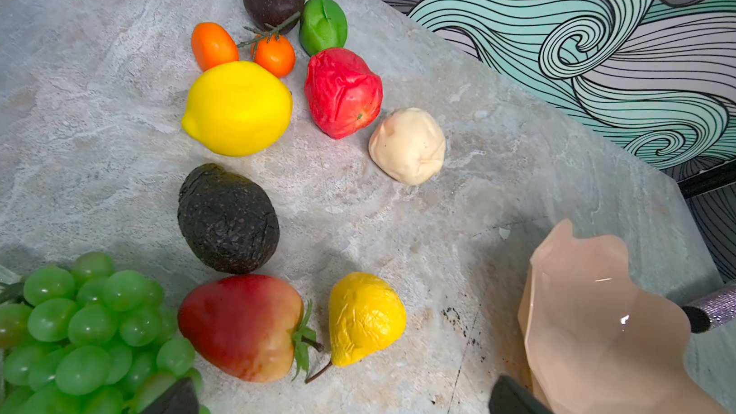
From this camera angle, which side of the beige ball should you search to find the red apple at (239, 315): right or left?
left
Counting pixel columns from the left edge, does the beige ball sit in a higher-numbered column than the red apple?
yes
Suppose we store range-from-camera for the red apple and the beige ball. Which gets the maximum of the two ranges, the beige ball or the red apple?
the beige ball
